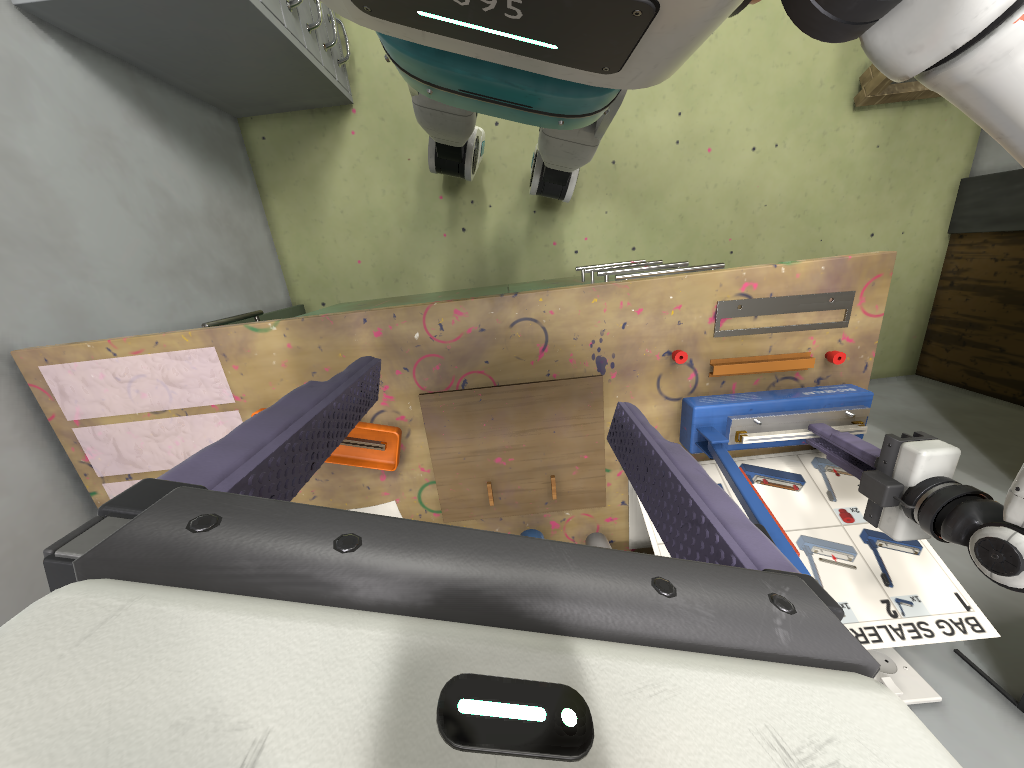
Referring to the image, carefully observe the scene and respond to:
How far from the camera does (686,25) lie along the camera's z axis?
235 mm

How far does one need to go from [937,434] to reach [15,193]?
233.6 cm

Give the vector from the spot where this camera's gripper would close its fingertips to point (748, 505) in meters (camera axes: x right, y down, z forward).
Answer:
(0.294, 0.138, 0.250)

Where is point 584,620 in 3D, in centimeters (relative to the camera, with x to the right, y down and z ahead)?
(1.2, 3.8, 6.1)

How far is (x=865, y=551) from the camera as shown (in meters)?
0.590

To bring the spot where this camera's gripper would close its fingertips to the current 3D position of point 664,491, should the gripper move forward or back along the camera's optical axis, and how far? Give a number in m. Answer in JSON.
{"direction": "back", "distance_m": 0.064}

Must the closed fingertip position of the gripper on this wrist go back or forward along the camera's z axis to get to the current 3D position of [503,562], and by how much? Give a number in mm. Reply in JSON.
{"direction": "back", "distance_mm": 139}

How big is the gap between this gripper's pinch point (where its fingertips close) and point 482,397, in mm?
452

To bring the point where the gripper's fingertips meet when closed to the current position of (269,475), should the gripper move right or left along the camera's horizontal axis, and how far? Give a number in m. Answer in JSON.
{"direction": "left", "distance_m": 0.060}

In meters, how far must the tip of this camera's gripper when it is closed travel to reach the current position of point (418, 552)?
0.142

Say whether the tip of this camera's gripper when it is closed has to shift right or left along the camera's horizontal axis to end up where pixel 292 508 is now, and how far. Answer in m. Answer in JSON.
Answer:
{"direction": "left", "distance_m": 0.034}

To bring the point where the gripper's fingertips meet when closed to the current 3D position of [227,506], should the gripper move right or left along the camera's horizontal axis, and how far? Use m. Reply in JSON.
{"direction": "left", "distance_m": 0.045}

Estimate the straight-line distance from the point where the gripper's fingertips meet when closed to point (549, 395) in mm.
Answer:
456

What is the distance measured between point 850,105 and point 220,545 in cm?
199.7

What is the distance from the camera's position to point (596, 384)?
65.4cm

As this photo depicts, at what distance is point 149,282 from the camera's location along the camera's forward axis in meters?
0.903

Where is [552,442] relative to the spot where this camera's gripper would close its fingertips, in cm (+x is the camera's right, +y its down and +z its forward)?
(8.1, 9.8, 48.1)

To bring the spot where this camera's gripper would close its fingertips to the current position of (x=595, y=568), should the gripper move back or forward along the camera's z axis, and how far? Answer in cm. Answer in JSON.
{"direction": "back", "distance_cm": 13.6}

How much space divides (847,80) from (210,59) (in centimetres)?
192.3

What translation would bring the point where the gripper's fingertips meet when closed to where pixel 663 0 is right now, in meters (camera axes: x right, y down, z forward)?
(0.092, -0.225, 0.005)
